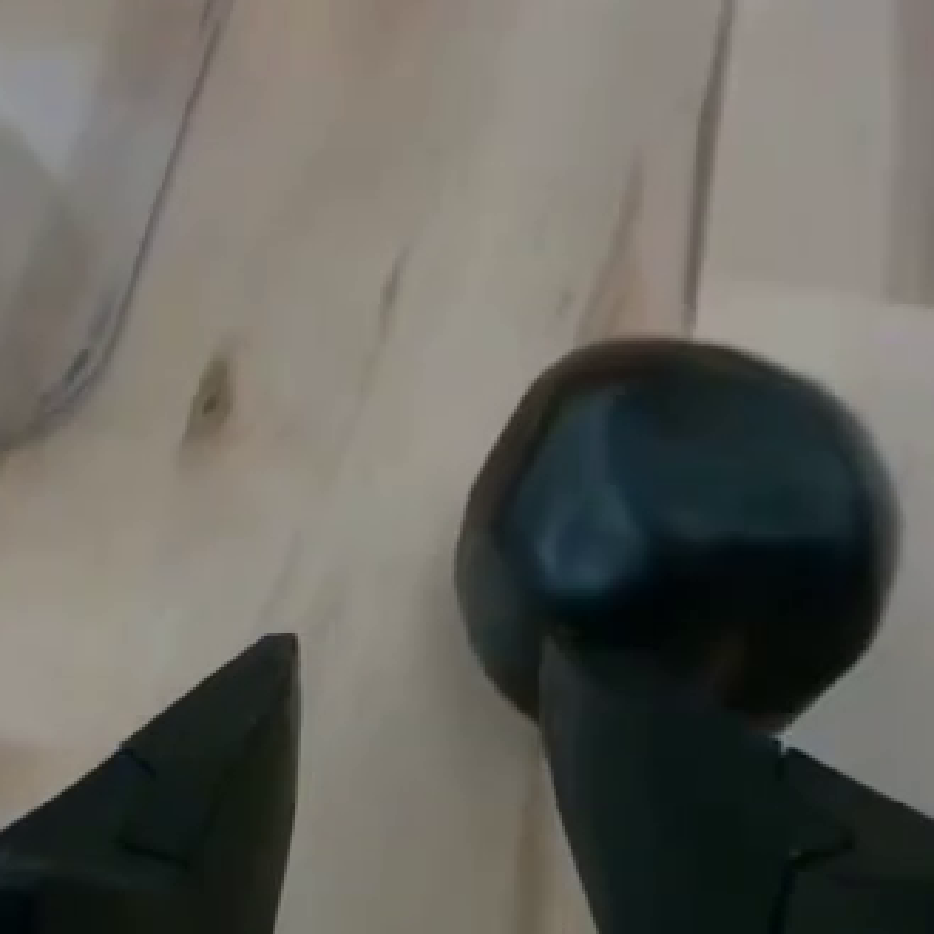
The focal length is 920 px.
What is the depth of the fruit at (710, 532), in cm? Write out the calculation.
Real span ≈ 5.5 cm
Opposite edges: (463, 521), (897, 541)
Apparent span = √((897 − 463)² + (541 − 521)²) = 434 px
Distance from the camera = focal length × real span ÷ apparent span = 920 × 5.5 ÷ 434 = 11.7 cm
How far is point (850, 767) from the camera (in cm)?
14.1
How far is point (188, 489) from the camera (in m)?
0.167
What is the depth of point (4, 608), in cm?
16.3
